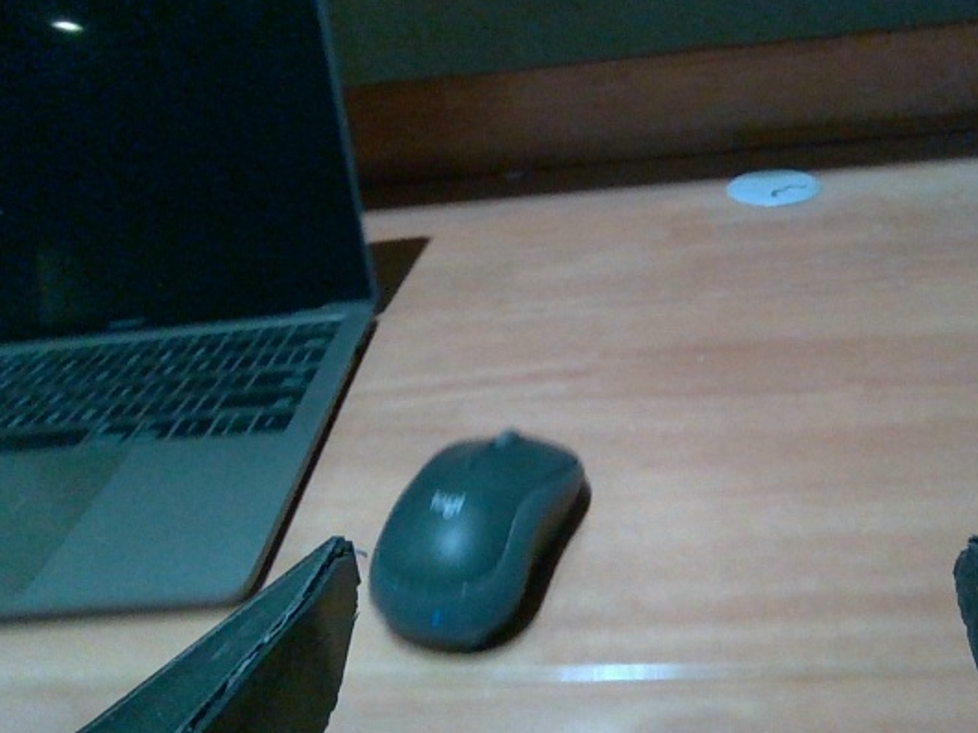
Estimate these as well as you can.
Sideways, where's the mouse near 477,538 compared to the fingertips?
Answer: 44 mm left
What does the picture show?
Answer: A dark computer mouse sits on a wooden surface beside an open laptop.
Compute the distance along the gripper's forward axis from the finger tips to the mouse near 477,538.
Answer: 104 mm
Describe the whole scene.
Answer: An open laptop with a dark screen stands on the left of a light wooden surface, with a dark Logi mouse to its right. A flat, pale blue round disc with a dark squiggly mark lies near the back, in front of a brown wooden edge. Dark gripper fingers poke in at the lower left and the right edge.
